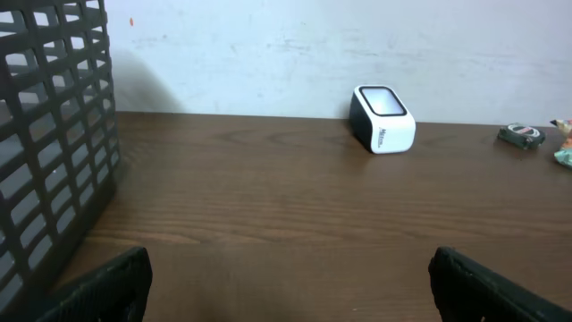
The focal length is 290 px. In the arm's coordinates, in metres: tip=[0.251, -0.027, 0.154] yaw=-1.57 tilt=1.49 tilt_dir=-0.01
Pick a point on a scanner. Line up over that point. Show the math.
Scanner: pixel (383, 119)
Going straight down, the gripper lands: below the picture
Offset right in the picture ≈ 0.171 m
Offset up in the picture ≈ 0.389 m
Picture right, in the arm's axes = (cos(yaw), sin(yaw)) = (cos(-1.57), sin(-1.57)) = (0.001, -1.000)
Picture up, in the arm's axes = (-sin(yaw), cos(yaw)) = (1.000, 0.001)
Move = offset right × picture right + offset up × picture up = 0.171 × (0.001, -1.000) + 0.389 × (1.000, 0.001) = (0.389, -0.171) m
New position = tip + move = (0.251, -0.027) + (0.389, -0.171) = (0.640, -0.198) m
Distance to move = √(0.389² + (-0.171)²) = 0.425 m
Lined up before the move (within 0.02 m)? 0.425 ≥ 0.02, so no
